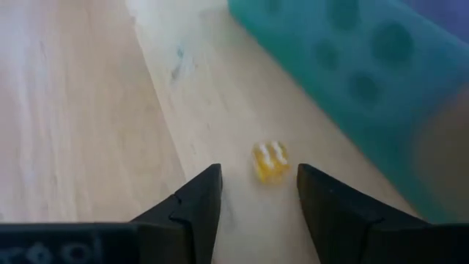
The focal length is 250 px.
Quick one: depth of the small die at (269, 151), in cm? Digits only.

12.3

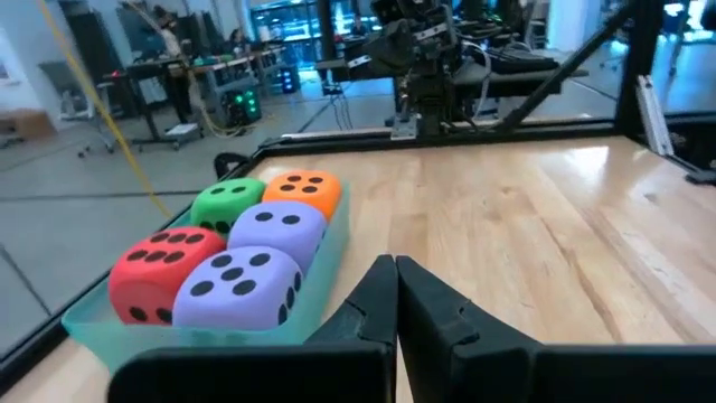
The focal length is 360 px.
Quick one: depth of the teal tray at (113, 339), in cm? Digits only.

27.2

